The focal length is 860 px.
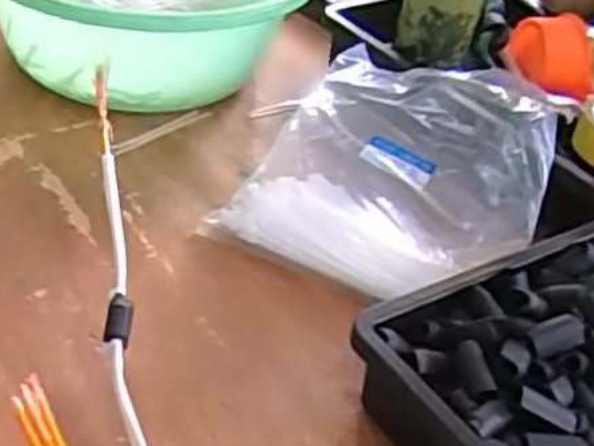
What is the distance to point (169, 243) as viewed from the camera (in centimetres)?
61.2

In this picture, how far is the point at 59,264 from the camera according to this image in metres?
0.567

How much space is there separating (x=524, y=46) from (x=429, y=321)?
0.432 meters

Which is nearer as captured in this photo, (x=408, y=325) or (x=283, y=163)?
(x=408, y=325)

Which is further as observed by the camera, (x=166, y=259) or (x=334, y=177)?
(x=334, y=177)

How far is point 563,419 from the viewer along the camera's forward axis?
46.6cm

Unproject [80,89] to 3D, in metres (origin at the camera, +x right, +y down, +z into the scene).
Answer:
(-0.182, -0.112, 0.701)

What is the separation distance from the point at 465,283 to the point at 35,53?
39.8 cm

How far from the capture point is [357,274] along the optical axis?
1.993 feet

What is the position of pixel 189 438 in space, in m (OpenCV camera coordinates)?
(-0.062, 0.122, 0.491)

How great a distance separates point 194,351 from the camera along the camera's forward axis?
540 millimetres

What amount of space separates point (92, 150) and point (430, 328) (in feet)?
1.041

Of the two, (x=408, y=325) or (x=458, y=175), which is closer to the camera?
(x=408, y=325)

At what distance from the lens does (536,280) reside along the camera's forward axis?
544 mm

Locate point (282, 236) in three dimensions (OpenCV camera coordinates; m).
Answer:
(-0.011, 0.009, 0.618)

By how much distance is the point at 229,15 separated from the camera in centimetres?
64.8

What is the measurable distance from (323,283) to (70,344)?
0.181m

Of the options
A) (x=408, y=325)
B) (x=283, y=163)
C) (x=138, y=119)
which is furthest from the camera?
(x=138, y=119)

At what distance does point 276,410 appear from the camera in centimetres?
51.4

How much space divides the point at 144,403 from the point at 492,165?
1.037 ft

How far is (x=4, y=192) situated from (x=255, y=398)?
9.93 inches

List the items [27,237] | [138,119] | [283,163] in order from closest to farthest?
[27,237], [283,163], [138,119]

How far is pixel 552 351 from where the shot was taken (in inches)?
20.03
